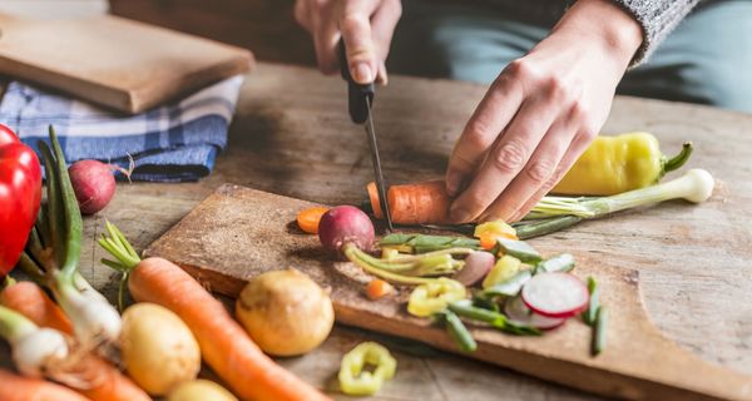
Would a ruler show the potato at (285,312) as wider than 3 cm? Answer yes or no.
Yes

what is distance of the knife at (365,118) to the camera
About 89.7 cm

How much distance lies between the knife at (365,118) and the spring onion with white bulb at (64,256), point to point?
About 23.6 cm

